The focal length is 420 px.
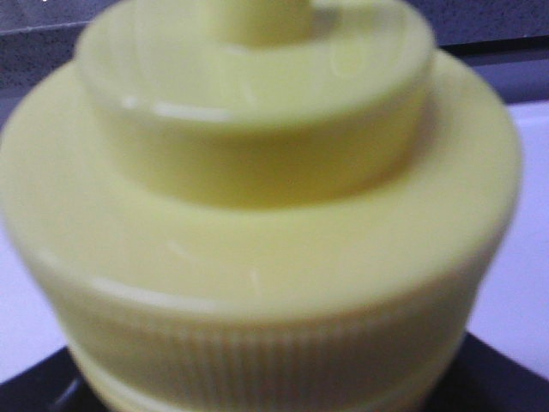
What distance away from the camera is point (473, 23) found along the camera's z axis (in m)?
0.27

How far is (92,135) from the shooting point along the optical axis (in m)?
0.07

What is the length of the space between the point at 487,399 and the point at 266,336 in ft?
0.12

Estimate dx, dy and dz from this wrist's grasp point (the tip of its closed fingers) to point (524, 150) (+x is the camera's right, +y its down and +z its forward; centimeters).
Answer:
(15.7, -6.1, 15.4)

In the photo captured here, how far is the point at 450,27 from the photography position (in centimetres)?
26.6

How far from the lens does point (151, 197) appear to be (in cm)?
6.2

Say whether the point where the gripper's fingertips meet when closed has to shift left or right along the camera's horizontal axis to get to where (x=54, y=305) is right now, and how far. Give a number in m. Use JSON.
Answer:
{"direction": "left", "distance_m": 0.036}

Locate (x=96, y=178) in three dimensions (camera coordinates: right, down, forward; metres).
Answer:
(-0.027, -0.003, 0.064)

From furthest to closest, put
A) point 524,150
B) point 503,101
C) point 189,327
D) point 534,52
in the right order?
point 503,101 → point 534,52 → point 524,150 → point 189,327

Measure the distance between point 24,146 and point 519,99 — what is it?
34.3 cm

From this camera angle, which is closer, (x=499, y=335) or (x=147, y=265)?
(x=147, y=265)

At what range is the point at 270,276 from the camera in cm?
5.1

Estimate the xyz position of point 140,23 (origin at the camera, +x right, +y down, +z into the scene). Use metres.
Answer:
(-0.022, -0.029, 0.072)

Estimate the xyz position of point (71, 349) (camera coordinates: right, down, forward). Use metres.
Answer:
(-0.030, 0.023, 0.063)

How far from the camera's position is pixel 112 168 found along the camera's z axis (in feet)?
0.22

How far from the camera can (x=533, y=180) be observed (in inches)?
10.28

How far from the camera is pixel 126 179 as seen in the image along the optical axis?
2.54 inches

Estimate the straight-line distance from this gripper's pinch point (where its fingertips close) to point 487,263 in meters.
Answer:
0.15

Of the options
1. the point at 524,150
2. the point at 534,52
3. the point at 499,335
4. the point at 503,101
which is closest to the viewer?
the point at 499,335

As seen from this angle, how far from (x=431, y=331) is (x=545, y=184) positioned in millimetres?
241

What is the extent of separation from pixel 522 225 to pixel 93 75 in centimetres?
24.4

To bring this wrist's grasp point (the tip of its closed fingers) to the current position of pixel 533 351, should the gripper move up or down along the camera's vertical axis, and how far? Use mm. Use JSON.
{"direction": "down", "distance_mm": 37}

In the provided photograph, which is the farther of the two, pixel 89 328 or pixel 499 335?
pixel 499 335

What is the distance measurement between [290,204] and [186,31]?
0.03m

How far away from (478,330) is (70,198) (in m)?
0.20

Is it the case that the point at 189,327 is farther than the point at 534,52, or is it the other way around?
the point at 534,52

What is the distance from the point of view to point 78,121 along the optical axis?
0.239ft
